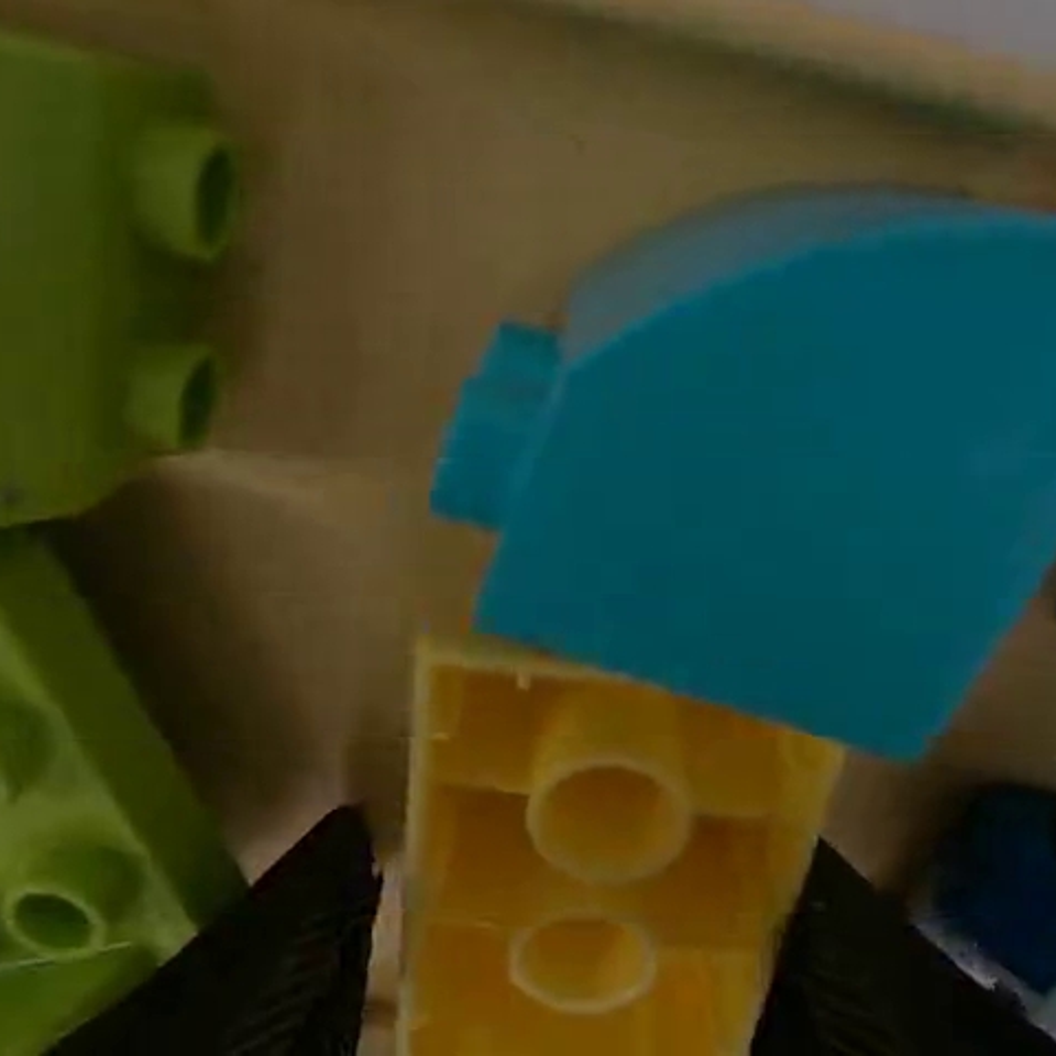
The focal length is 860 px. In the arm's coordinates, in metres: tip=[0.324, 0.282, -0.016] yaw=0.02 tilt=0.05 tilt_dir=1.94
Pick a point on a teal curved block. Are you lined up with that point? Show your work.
Teal curved block: pixel (839, 463)
Where the gripper would land: (553, 848)
Gap right in the image: about 0.016 m
Gap up in the image: about 0.055 m
Image right, in the arm's axes = (cos(yaw), sin(yaw)) = (cos(0.02), sin(0.02)) = (1.000, 0.020)
Image up, in the arm's axes = (-sin(yaw), cos(yaw)) = (-0.020, 1.000)
Move = gap right * image right + gap up * image up = 0.016 * (1.000, 0.020) + 0.055 * (-0.020, 1.000) = (0.015, 0.055) m
Goal = tip + move = (0.324, 0.282) + (0.015, 0.055) = (0.339, 0.337) m
Length of the move = sqrt(0.015^2 + 0.055^2) = 0.057 m
Lined up (within 0.02 m)? 0.057 >= 0.02, so no
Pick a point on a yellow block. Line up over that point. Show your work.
Yellow block: pixel (597, 845)
Where the gripper would land: (553, 848)
Gap right in the image: about 0.004 m
Gap up in the image: about 0.021 m
Image right, in the arm's axes = (cos(yaw), sin(yaw)) = (cos(0.02), sin(0.02)) = (1.000, 0.020)
Image up, in the arm's axes = (-sin(yaw), cos(yaw)) = (-0.020, 1.000)
Move = gap right * image right + gap up * image up = 0.004 * (1.000, 0.020) + 0.021 * (-0.020, 1.000) = (0.004, 0.021) m
Goal = tip + move = (0.324, 0.282) + (0.004, 0.021) = (0.328, 0.303) m
Length of the move = sqrt(0.004^2 + 0.021^2) = 0.021 m
Lined up already (within 0.02 m)? 0.021 >= 0.02, so no
